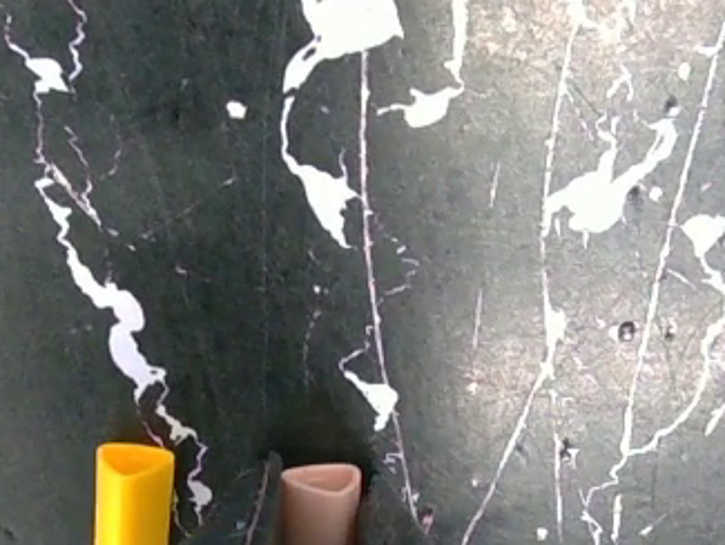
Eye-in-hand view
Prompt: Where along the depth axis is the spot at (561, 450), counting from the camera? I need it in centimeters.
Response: 14.7 centimeters.

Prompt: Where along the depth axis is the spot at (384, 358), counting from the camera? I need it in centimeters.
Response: 14.3 centimeters.

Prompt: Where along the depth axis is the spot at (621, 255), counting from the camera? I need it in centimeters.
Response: 14.0 centimeters.

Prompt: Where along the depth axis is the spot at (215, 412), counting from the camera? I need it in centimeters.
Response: 14.4 centimeters.

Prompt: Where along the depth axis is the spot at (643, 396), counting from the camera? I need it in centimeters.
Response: 14.5 centimeters.

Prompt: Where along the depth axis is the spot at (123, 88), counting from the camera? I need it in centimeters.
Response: 13.2 centimeters.

